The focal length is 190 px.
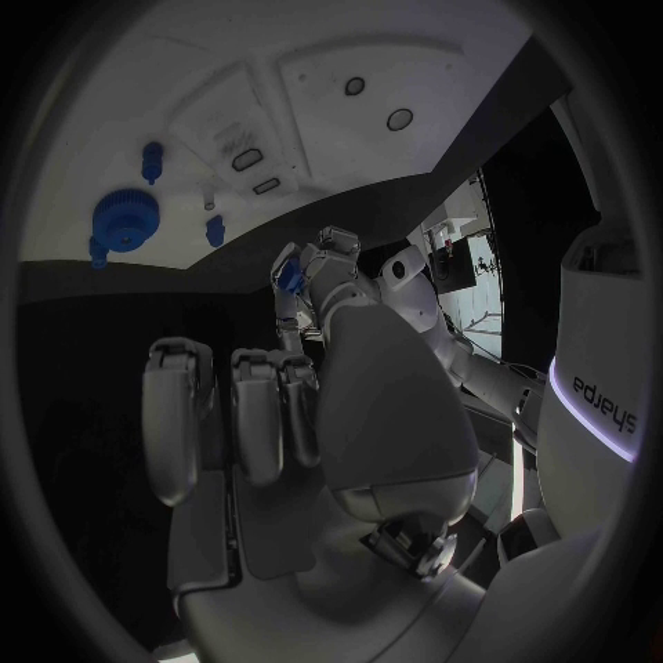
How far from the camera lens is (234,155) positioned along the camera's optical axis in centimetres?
10.1

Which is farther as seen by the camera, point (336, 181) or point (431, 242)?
point (431, 242)

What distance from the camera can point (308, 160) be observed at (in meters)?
0.137

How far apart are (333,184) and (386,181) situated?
0.081m

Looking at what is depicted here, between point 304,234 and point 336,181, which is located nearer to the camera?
point 336,181

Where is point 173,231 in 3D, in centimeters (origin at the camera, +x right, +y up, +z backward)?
(-17.1, 8.8, -15.2)

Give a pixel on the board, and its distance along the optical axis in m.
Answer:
(346, 154), 0.141 m

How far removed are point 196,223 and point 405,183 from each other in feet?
0.915

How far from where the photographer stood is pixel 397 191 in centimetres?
24.7

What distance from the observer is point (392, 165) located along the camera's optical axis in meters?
0.172

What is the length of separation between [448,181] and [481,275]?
3.061 metres

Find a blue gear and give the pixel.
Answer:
(125,216)

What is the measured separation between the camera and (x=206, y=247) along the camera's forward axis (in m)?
0.224

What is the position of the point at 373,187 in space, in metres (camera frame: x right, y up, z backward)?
(0.065, 0.160, -0.225)

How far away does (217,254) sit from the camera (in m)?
0.267

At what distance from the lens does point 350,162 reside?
0.155 m

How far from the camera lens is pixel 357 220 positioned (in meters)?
0.333

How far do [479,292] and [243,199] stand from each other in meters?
3.380

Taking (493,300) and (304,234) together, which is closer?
(304,234)
